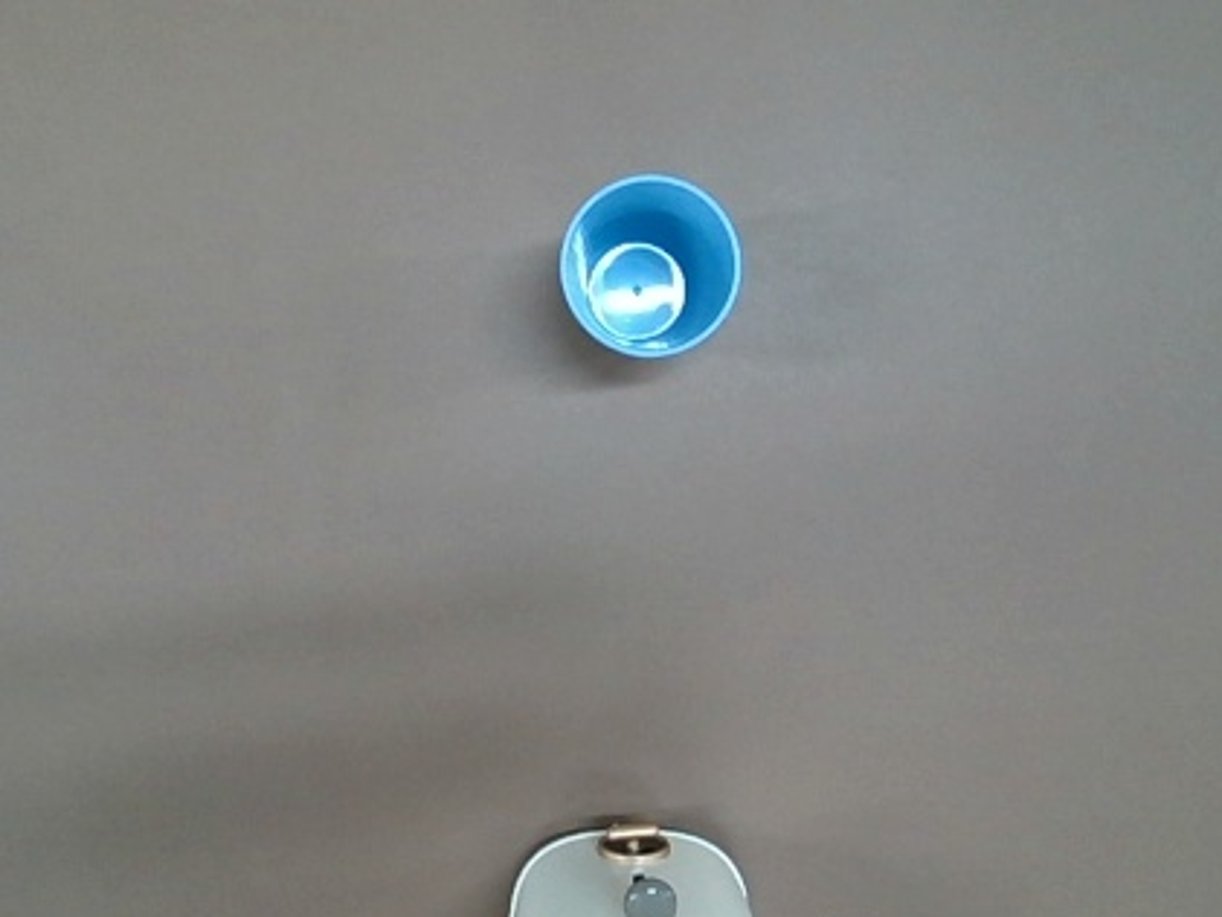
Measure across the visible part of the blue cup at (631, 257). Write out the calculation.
True size ≈ 8.7 cm
Edge pixels: (569, 226), (730, 306)
Size in the image = sqrt((730 - 569)^2 + (306 - 226)^2) = 180 px
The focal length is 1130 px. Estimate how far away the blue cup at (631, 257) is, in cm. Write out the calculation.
Distance = focal length * true size / size in the image = 1130 * 8.7 / 180 = 54.6 cm
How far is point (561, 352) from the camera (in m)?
0.626
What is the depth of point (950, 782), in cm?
65.1
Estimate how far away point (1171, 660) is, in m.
0.641
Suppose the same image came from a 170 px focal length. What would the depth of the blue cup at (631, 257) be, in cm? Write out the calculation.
Distance = focal length * true size / size in the image = 170 * 8.7 / 180 = 8.2 cm
